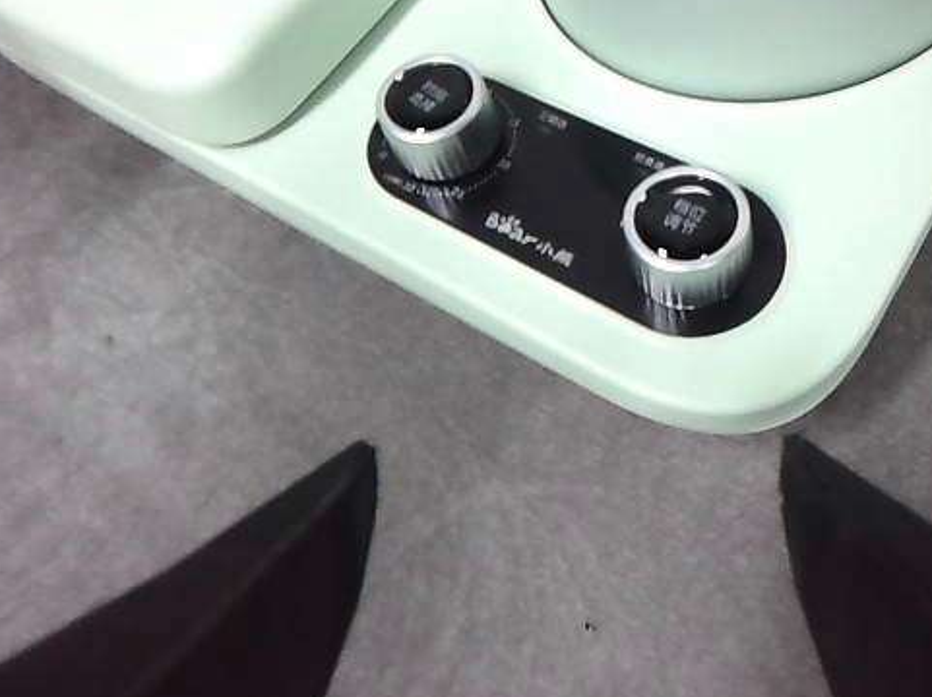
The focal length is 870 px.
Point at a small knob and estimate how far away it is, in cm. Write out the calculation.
Position in the image: (688, 213)
Endpoints: (686, 167), (686, 308)
Apparent span = 308 - 167 = 141 px
True span ≈ 3.7 cm
Depth = focal length · true span / apparent span = 870 · 3.7 / 141 = 22.8 cm
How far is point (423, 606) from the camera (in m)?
0.257
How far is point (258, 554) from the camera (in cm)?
9.0
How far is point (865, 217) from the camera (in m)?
0.237
